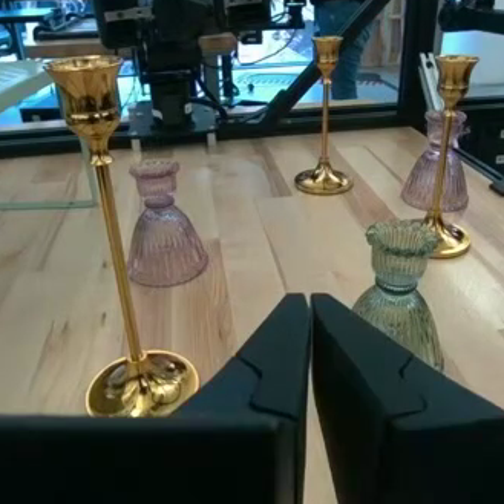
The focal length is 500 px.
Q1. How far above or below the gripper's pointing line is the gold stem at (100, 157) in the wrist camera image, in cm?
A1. Up by 0.9 centimetres

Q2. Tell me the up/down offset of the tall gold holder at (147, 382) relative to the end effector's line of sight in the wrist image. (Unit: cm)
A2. Down by 12.5 centimetres

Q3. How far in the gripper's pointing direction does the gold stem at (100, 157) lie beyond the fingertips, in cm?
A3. 13.5 centimetres

